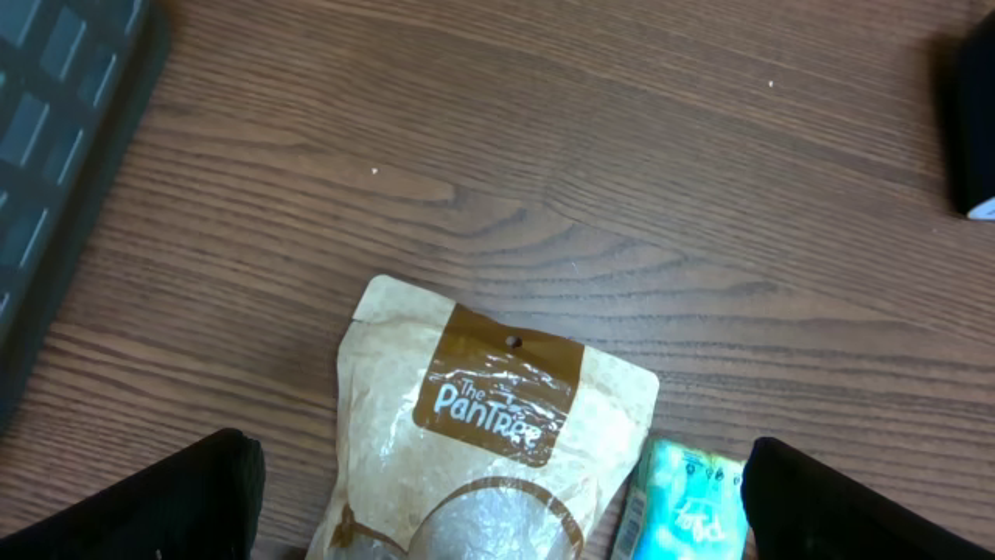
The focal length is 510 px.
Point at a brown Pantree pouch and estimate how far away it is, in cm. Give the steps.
Location: (495, 414)
Opposite edges: (337, 414), (607, 504)
Size in pixels = sqrt((607 - 337)^2 + (504 - 414)^2) = 285 px
Physical size: about 13.3 cm
Distance from the camera = focal length * physical size / size in pixels = 510 * 13.3 / 285 = 23.8 cm
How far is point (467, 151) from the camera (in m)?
0.276
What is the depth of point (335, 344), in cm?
25.3
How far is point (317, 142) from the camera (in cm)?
26.9
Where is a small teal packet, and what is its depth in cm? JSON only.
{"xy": [686, 523], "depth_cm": 22.9}
